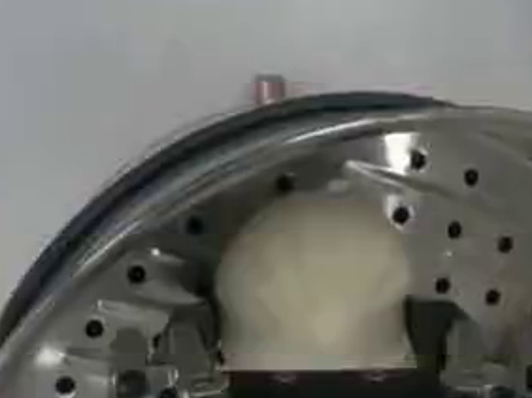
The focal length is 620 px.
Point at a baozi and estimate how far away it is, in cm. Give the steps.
Pixel: (317, 274)
Endpoints: (215, 284), (408, 277)
Span in pixels = √((408 − 215)² + (284 − 277)²) = 193 px
True span ≈ 6.2 cm
Distance from the camera = focal length × true span / span in pixels = 620 × 6.2 / 193 = 19.9 cm
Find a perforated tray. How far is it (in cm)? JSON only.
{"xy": [508, 215], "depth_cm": 25.5}
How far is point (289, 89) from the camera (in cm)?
37.7
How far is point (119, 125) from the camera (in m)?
0.356
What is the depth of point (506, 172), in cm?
25.1
